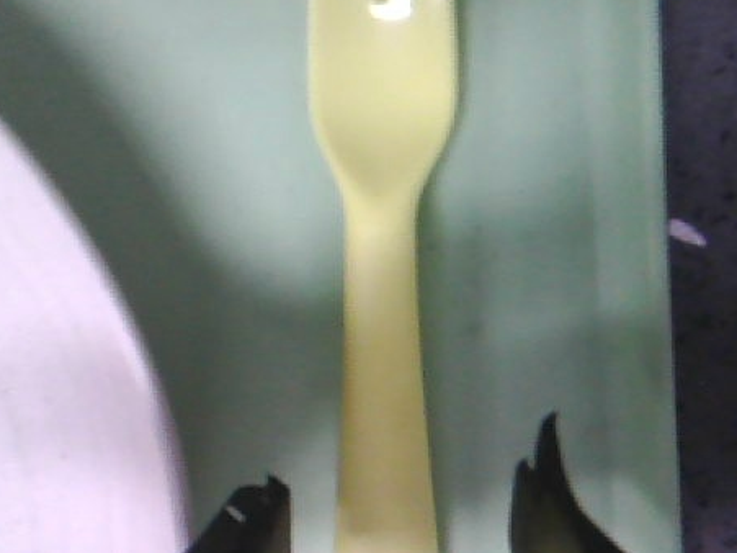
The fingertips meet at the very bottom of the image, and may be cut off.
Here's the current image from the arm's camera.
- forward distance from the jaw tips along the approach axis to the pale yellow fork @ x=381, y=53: 42mm
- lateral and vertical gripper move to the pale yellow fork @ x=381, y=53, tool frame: 3mm left; 65mm up
